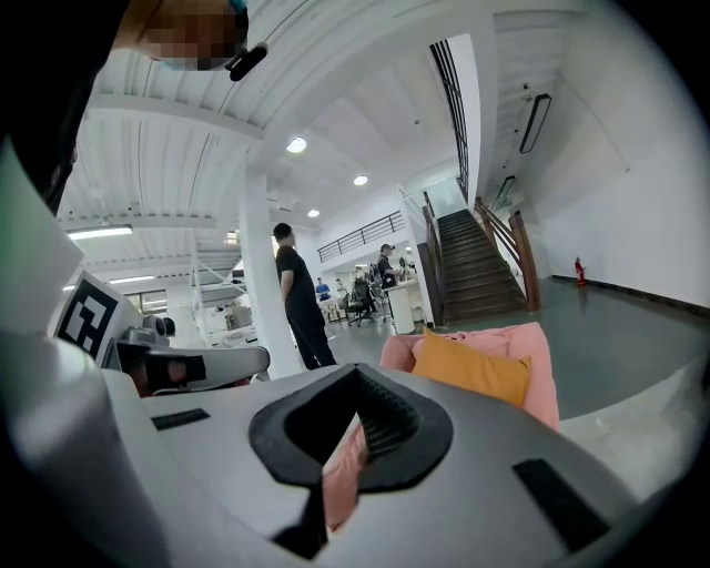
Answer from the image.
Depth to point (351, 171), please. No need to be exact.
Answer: Approx. 5.3 m.
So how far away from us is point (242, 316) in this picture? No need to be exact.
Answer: Approx. 1.5 m.
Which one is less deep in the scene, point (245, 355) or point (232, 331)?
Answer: Point (245, 355).
